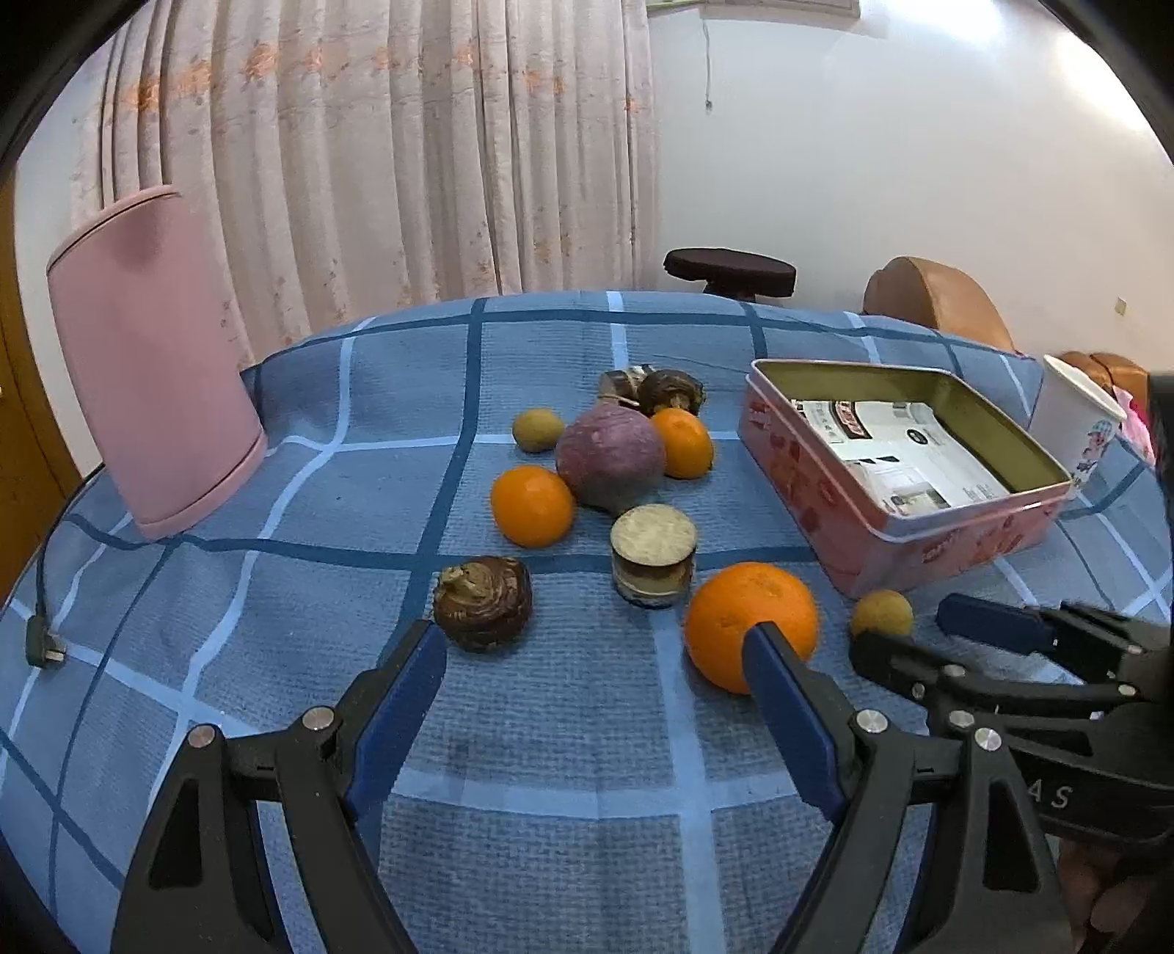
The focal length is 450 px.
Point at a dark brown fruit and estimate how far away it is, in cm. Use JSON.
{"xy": [481, 601], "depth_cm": 15.6}
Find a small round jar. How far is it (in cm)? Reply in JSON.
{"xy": [652, 553], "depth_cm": 16.3}
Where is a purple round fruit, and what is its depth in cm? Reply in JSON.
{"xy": [610, 458], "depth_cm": 19.2}
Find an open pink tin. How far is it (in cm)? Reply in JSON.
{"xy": [946, 539], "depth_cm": 15.5}
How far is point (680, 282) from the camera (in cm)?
235.0
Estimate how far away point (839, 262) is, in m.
1.875
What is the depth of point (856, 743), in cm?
6.4
